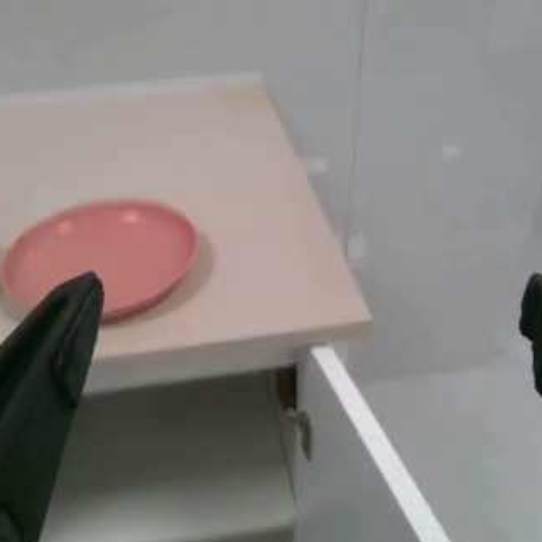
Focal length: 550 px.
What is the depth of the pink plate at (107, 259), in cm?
48.0
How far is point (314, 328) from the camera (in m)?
0.413
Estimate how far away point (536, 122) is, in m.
1.003
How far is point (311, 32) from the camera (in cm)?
83.7
